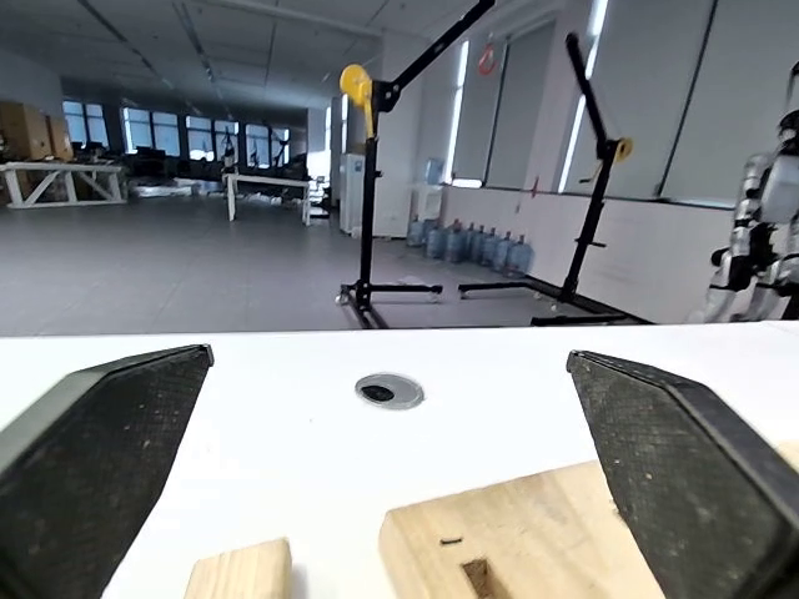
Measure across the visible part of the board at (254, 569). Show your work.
True size ≈ 3.6 cm
Endpoints: (192, 569), (290, 569)
Size in pixels = 290 − 192 = 98 px
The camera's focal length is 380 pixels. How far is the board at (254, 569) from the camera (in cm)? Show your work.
Depth = focal length × true size / size in pixels = 380 × 3.6 / 98 = 14.0 cm
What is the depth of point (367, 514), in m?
0.204
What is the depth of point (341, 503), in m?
0.209
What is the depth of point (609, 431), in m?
0.078
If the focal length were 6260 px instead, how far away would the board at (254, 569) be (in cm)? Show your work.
Depth = focal length × true size / size in pixels = 6260 × 3.6 / 98 = 230.0 cm
